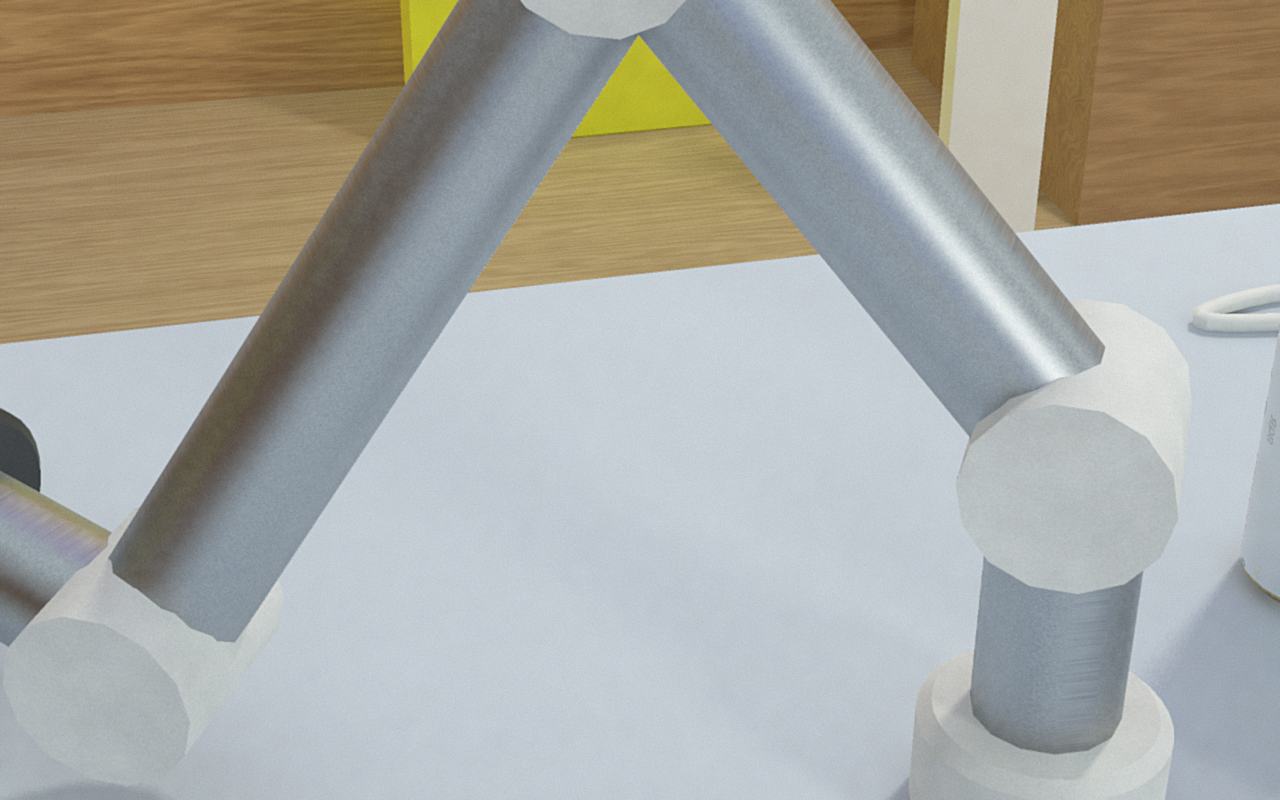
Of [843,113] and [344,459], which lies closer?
[843,113]

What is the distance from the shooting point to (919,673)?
0.63m

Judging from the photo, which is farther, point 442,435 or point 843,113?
point 442,435

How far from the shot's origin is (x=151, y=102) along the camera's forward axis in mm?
3016

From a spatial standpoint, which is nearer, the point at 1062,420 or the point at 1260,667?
the point at 1062,420

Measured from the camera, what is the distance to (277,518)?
1.712 feet

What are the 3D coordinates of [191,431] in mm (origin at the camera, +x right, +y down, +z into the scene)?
(-112, 8, 527)

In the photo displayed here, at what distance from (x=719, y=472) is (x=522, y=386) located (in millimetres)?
93

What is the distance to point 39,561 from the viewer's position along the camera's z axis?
1.794 feet

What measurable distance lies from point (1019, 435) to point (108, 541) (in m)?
0.24

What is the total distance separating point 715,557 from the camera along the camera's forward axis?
684 mm

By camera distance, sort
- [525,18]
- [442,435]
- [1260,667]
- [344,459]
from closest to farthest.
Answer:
[525,18]
[344,459]
[1260,667]
[442,435]

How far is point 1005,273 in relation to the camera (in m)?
0.49

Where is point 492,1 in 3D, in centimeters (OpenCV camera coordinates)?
(-3.4, -9.0, 47.9)

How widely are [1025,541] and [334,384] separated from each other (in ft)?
0.56

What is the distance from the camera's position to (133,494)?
71.6 cm

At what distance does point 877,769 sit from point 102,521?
0.28 meters

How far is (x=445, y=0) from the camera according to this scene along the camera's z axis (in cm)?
277.2

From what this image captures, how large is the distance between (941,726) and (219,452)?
7.85 inches

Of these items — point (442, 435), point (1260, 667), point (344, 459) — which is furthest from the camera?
point (442, 435)

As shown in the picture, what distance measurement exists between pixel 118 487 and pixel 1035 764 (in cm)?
33.8

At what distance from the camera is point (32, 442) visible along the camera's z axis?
59.5 cm

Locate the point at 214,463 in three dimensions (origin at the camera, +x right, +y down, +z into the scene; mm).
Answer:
(-104, 16, 517)
